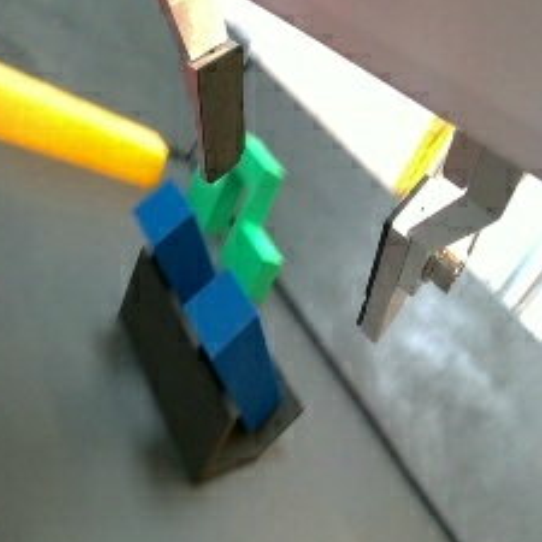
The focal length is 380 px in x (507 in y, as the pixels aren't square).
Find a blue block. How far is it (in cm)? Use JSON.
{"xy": [167, 218], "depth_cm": 22.9}
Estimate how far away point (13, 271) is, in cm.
25.0
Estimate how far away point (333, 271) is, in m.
0.479
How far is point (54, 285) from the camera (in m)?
0.263
